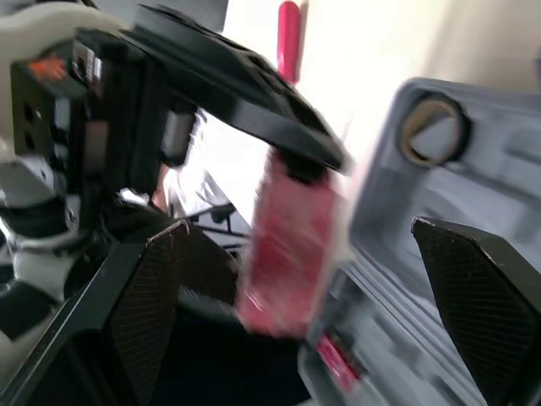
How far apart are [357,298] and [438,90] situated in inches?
5.88

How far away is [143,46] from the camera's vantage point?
104 millimetres

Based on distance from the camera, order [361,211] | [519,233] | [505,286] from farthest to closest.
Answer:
[361,211], [519,233], [505,286]

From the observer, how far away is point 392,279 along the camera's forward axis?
21.2cm

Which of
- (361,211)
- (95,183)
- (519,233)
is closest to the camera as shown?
(95,183)

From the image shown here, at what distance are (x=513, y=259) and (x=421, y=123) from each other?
0.150 metres

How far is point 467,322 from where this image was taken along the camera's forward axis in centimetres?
7.4

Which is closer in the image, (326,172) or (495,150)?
(326,172)

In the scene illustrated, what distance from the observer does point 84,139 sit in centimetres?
10.5

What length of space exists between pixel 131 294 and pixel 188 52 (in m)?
0.070

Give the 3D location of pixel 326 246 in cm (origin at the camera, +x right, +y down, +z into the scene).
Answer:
(1.8, 1.4, 10.3)

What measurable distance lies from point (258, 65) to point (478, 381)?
9.7 cm

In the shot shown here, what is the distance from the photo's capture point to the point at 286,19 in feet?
1.158

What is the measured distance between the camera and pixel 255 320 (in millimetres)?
114

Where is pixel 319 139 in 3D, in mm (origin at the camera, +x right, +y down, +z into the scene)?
(13, -16, 86)

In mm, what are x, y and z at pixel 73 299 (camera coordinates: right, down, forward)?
(-35, 18, 60)

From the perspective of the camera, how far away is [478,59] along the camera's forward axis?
177 mm

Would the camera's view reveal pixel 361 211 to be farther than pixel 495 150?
Yes

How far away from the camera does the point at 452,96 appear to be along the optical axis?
0.580 feet

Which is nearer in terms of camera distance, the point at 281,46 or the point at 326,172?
the point at 326,172

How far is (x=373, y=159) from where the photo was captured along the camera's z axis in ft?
0.723

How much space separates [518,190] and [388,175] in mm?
80

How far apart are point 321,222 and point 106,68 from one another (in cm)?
7.7
